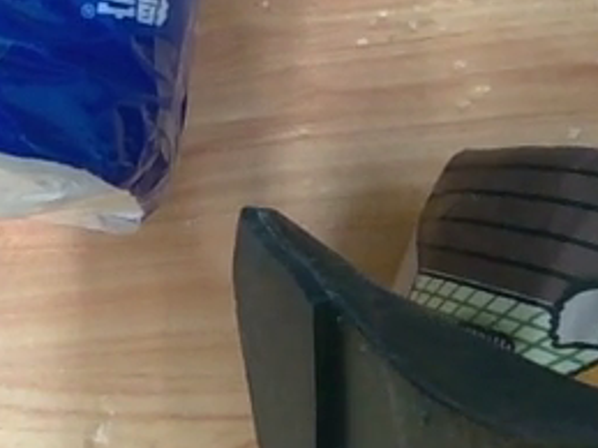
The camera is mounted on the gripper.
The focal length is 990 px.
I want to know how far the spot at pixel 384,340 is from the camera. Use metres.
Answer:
0.095 metres.
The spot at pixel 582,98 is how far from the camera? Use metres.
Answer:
0.245 metres.
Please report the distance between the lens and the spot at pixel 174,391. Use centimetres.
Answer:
23.3 centimetres.
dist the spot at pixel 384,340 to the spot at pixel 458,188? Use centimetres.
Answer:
8.3 centimetres.
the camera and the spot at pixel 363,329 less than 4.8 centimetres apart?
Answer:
No.
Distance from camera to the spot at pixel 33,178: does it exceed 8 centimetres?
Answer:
Yes.
